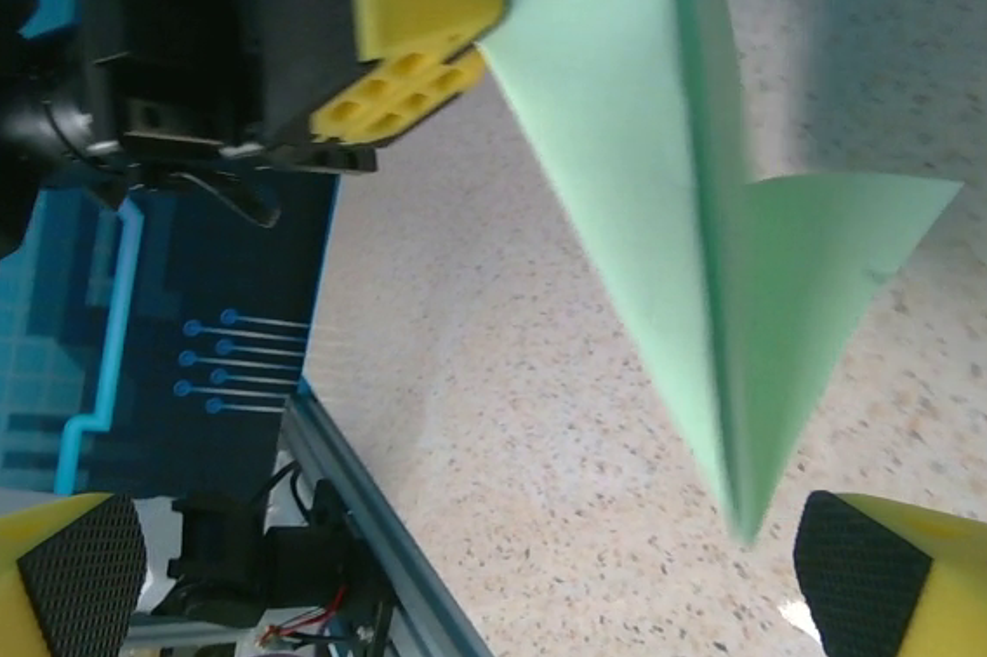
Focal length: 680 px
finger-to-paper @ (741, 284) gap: 0.091 m
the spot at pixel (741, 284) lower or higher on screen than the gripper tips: higher
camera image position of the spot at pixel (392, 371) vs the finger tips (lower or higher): higher
